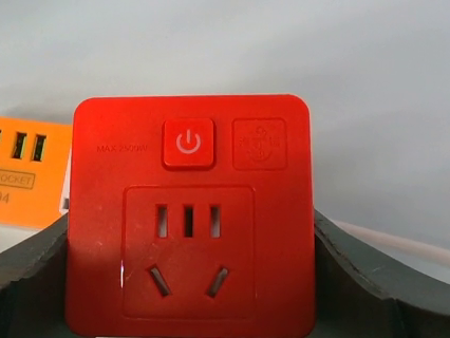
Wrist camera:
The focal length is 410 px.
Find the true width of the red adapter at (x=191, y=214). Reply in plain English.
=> To grasp the red adapter at (x=191, y=214), the gripper must open about 6.5 centimetres.
